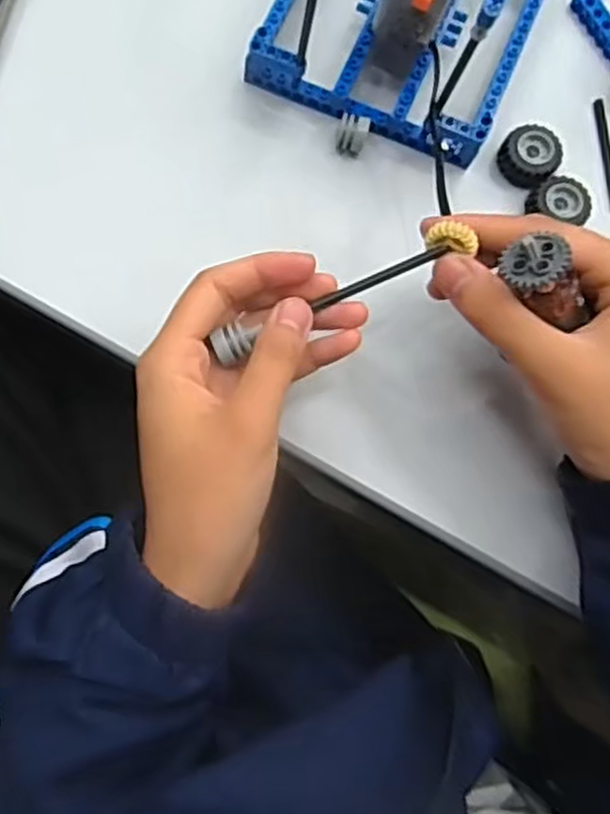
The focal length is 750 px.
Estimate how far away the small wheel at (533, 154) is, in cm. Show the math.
Edge pixels: (502, 178), (555, 133)
Physical size ≈ 3.5 cm
Size in the image = √((555 - 502)² + (178 - 133)²) = 70 px
Depth = focal length × physical size / size in the image = 750 × 3.5 / 70 = 37.5 cm
